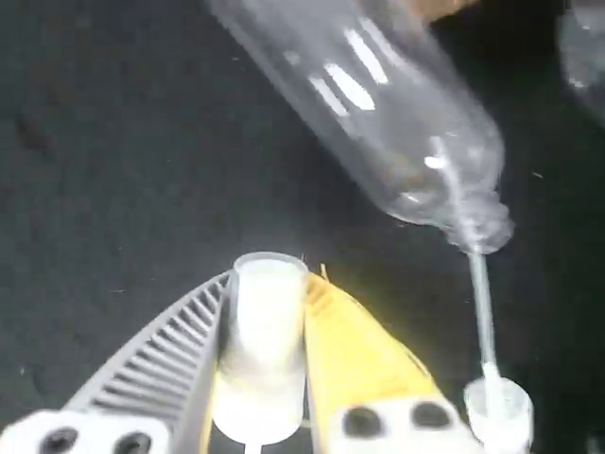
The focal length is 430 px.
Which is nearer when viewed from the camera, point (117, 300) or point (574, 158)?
point (574, 158)

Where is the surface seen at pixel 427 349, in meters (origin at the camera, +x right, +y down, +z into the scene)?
(0.057, 0.054, 0.184)

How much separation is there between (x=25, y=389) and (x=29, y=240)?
0.083 m

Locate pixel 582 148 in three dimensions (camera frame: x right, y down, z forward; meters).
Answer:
(0.104, -0.027, 0.155)

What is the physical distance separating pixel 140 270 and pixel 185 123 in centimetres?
7.1

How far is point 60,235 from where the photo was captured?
7.81 inches

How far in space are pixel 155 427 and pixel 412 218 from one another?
0.336 ft

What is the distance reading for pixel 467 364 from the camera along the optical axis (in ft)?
0.600

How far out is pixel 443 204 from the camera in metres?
0.135

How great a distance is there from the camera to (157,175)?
184 millimetres

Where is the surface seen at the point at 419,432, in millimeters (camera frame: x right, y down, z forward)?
(21, 36, 74)

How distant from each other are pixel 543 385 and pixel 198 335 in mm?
154

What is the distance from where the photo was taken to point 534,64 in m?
0.150

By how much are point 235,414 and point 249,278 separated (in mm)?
39

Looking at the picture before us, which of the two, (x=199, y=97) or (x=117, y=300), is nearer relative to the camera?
(x=199, y=97)

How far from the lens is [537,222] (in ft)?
0.538

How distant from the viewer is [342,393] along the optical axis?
0.087m

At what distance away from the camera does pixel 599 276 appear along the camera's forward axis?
16.5 cm

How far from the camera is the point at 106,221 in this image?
0.193 m

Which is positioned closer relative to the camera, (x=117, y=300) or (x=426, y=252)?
(x=426, y=252)
